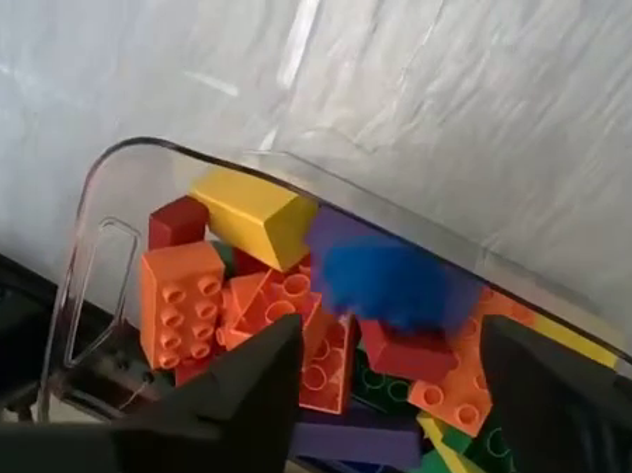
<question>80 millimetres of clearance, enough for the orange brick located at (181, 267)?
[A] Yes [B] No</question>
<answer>[A] Yes</answer>
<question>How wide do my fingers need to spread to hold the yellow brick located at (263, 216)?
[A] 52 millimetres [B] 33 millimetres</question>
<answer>[B] 33 millimetres</answer>
